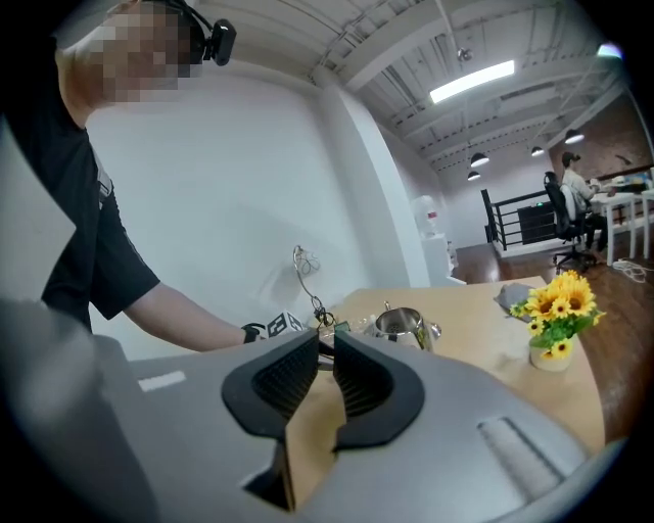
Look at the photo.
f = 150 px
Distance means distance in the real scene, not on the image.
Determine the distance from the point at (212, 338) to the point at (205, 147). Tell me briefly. Best guess: 85.9 cm.
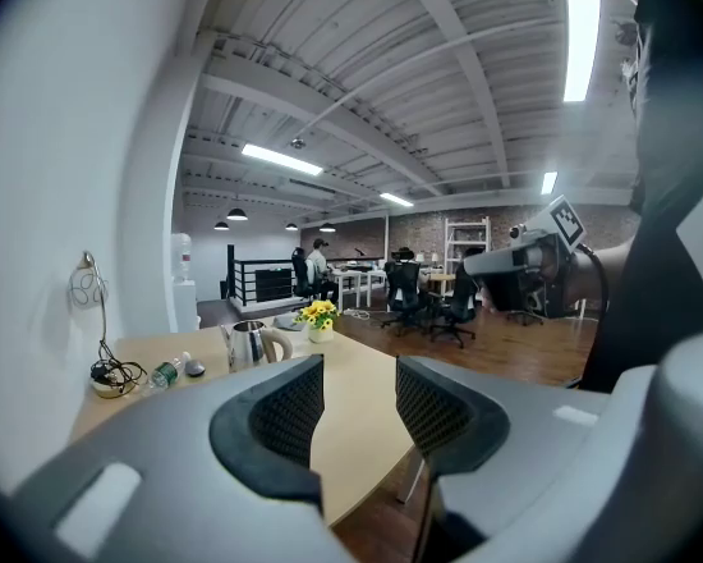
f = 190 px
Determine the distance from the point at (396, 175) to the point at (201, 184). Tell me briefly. Best guess: 475.6 cm.
